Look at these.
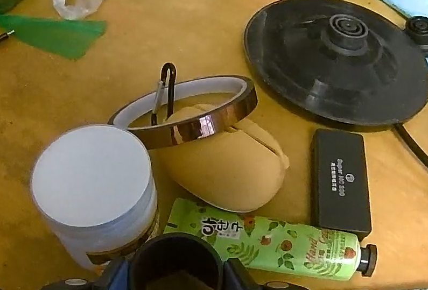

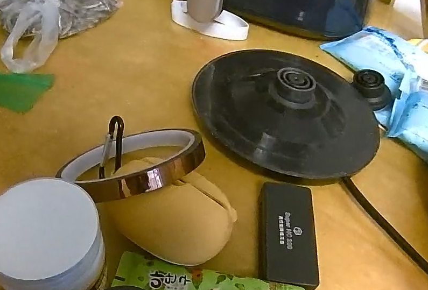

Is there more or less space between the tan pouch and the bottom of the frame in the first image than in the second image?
more
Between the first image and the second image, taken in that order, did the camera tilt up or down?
up
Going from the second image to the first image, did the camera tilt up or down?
down
